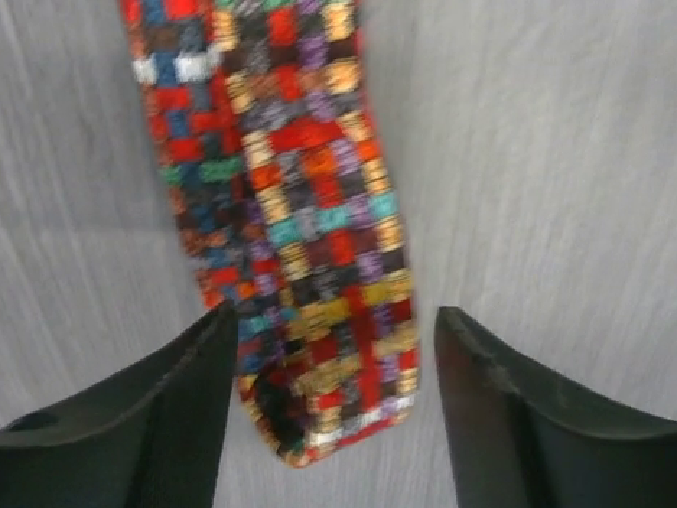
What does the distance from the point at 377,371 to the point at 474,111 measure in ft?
0.252

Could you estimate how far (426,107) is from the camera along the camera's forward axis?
5.99 inches

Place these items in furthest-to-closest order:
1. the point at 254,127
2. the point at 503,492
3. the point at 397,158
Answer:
the point at 397,158, the point at 254,127, the point at 503,492

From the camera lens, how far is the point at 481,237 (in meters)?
0.178

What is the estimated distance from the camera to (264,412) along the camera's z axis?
0.179 metres

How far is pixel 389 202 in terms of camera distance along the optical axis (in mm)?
145

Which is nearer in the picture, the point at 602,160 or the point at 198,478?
the point at 198,478

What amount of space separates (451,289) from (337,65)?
90 millimetres

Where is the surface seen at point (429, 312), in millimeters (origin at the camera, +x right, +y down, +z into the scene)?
(32, 20, 196)

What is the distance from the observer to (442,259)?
183 millimetres

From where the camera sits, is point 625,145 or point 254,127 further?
point 625,145

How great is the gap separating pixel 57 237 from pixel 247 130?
3.02 inches

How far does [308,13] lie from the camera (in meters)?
0.126

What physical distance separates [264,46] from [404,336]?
0.274 ft

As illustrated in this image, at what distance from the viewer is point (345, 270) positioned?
0.149 metres

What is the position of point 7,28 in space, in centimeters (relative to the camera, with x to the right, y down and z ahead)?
(-8.0, -5.4, 13.6)

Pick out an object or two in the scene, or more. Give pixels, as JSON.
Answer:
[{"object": "multicoloured checked fabric tie", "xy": [312, 182]}]

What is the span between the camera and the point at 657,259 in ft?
0.612
